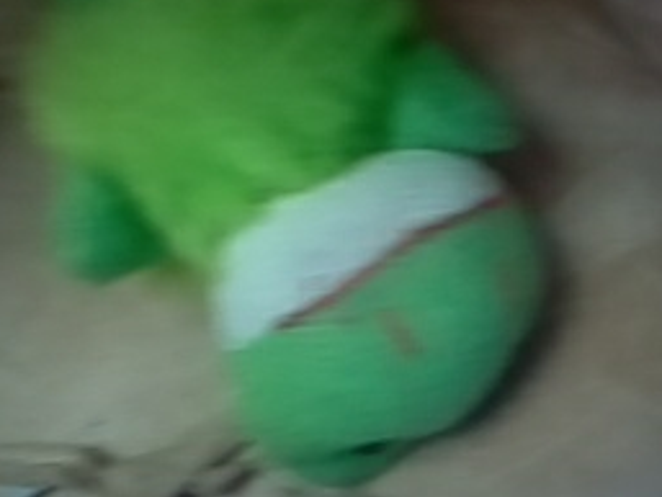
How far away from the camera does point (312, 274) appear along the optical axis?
8.0cm

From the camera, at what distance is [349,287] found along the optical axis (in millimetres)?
79

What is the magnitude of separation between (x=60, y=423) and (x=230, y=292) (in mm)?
40

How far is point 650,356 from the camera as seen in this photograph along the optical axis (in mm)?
95

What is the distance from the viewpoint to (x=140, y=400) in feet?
0.360

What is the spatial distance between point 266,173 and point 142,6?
2.1 cm

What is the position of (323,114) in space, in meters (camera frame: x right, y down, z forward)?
(-0.001, -0.013, 0.083)

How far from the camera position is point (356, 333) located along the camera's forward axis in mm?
79

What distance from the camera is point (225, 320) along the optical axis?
3.40 inches

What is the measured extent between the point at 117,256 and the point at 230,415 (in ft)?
0.092

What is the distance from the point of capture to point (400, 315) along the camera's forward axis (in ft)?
0.257

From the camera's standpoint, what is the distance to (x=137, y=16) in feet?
0.287

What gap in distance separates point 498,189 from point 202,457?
49mm

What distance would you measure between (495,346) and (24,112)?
79 millimetres

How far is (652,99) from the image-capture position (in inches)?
4.07

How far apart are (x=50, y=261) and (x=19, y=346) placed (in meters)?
0.012

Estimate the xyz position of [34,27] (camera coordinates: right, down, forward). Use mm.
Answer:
(-39, -29, 120)

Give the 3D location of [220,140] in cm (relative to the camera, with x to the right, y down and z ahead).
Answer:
(-1.0, -1.0, 8.4)
